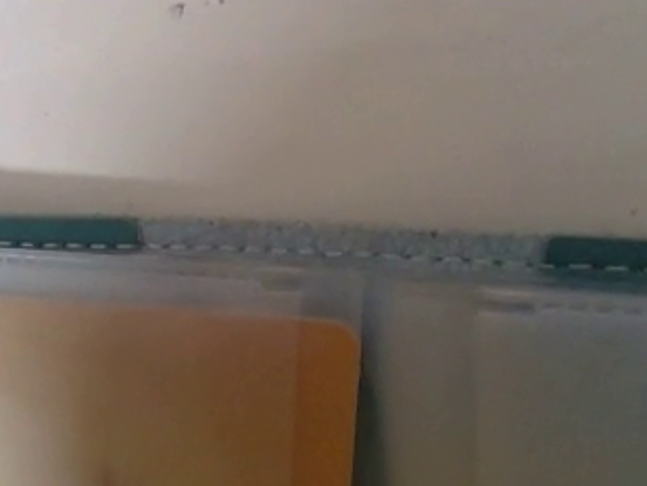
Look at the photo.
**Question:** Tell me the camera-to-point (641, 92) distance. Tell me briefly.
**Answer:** The depth is 0.084 meters.

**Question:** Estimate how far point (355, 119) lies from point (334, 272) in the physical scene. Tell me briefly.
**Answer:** 0.016 meters or so.

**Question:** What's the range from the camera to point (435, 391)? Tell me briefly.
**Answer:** It's roughly 0.083 meters from the lens.

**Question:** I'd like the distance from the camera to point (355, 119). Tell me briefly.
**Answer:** Maybe 0.088 meters.

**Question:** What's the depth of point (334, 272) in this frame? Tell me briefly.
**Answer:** It's 0.085 meters away.

